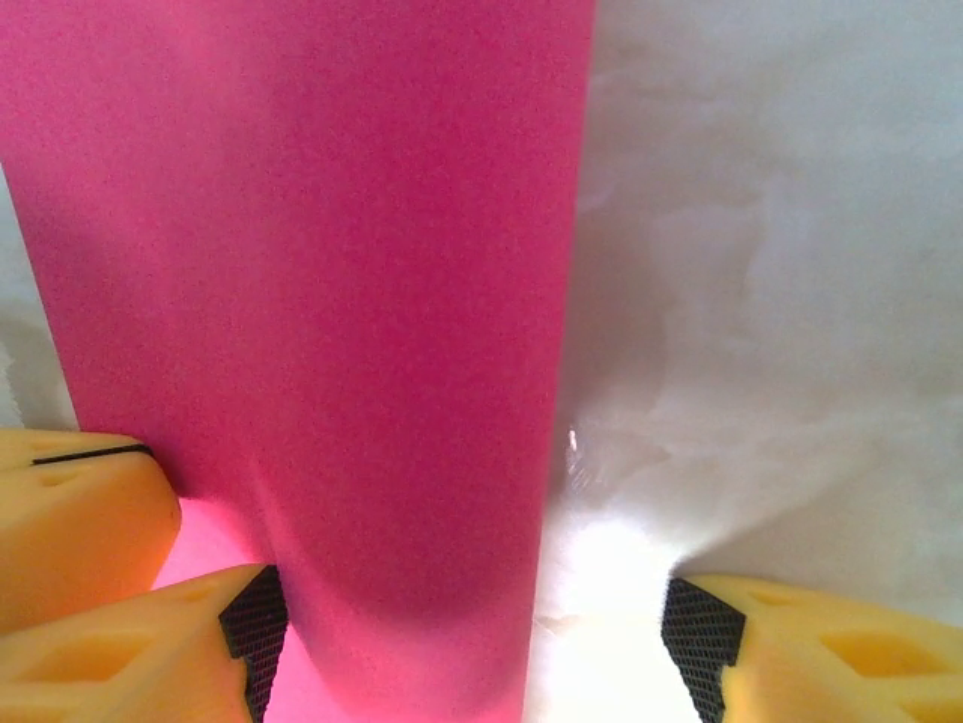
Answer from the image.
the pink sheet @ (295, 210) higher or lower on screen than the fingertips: Higher.
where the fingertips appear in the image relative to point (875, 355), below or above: Below.
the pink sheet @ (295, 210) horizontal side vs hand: Left.
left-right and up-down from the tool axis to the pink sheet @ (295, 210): Left: 24 mm; up: 58 mm.
